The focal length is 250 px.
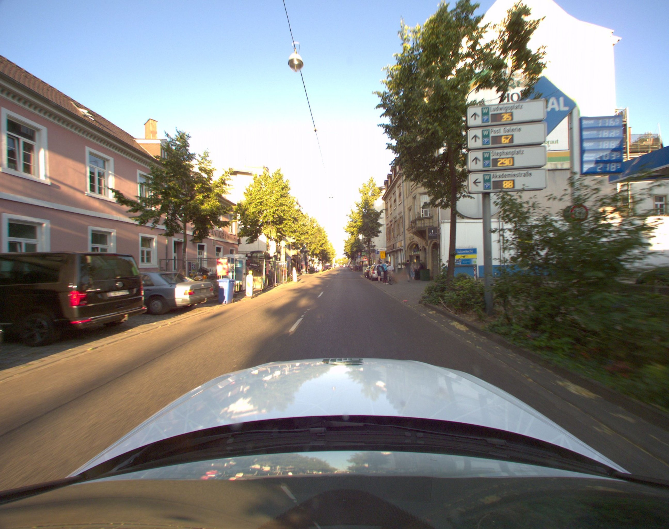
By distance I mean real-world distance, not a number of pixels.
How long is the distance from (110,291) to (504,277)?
8.70 meters

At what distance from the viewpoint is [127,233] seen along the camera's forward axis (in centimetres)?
1437

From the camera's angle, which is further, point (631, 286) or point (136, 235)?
point (136, 235)

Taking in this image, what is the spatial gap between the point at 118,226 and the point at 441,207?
16.8 metres

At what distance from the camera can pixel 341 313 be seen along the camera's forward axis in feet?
25.7

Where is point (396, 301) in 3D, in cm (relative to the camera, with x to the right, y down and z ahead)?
(243, 159, 1054)

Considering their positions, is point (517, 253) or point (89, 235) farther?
point (89, 235)

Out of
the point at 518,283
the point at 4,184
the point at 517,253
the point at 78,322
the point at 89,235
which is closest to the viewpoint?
the point at 518,283

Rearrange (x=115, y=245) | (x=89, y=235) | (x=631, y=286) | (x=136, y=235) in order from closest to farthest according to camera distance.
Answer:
(x=631, y=286) < (x=89, y=235) < (x=115, y=245) < (x=136, y=235)

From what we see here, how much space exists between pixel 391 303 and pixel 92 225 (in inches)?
584

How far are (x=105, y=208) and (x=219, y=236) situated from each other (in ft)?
39.3

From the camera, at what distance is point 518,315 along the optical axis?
474cm

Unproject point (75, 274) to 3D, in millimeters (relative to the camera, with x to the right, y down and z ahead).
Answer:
(-5460, 234, 5185)

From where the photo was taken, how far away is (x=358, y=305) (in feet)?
30.6

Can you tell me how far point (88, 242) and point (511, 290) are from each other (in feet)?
56.4

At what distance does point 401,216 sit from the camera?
29.5m

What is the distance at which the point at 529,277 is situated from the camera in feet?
14.4

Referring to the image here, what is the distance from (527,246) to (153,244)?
19571 mm

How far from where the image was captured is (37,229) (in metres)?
10.5

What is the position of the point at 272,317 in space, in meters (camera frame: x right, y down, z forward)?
(-2.04, 1.63, 7.65)

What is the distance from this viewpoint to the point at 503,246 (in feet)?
16.0

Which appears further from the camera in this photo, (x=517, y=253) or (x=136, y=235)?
(x=136, y=235)

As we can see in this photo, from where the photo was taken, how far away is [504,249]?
477 cm
